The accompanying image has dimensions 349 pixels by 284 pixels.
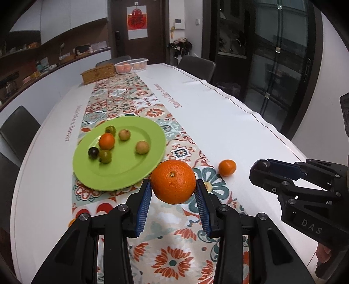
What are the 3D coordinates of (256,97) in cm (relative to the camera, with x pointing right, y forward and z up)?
(89.7, 116.2, 54.5)

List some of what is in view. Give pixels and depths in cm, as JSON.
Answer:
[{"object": "green plate", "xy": [122, 179], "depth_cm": 21.9}, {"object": "patterned runner", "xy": [174, 257], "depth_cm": 14.2}]

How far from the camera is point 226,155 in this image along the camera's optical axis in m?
0.275

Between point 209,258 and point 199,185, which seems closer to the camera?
point 199,185

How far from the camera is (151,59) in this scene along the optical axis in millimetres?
2000

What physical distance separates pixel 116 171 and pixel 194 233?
17.8cm

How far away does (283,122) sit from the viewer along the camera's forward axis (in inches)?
37.58

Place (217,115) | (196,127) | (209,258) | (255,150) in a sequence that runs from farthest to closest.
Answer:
(217,115)
(196,127)
(255,150)
(209,258)

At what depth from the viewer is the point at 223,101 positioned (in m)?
0.462

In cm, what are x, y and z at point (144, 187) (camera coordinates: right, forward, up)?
(-2.3, 10.4, -3.1)

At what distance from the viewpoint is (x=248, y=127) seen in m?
0.349

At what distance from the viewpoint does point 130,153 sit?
27.5 cm

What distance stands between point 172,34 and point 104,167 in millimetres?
2401

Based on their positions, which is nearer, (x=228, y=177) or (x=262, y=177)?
(x=262, y=177)

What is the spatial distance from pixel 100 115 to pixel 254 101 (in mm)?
1453

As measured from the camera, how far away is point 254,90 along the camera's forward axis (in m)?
1.153

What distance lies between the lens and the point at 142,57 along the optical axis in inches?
75.91

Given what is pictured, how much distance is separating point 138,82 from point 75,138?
18.27 inches
